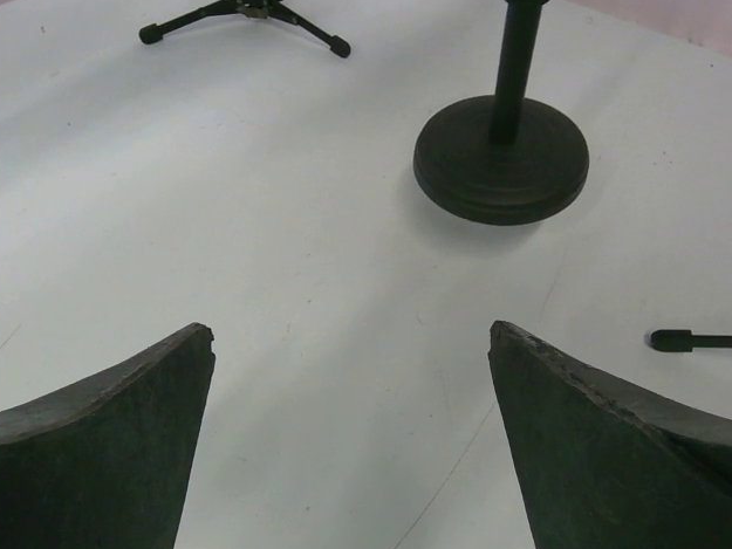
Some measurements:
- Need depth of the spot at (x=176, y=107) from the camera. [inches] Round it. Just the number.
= 18
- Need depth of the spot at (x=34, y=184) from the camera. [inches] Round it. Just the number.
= 15
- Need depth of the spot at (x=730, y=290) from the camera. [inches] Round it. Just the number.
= 14
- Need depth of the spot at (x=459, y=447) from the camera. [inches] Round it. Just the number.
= 11
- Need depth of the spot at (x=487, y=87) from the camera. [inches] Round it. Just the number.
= 19
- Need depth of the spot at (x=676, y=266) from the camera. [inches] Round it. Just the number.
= 14
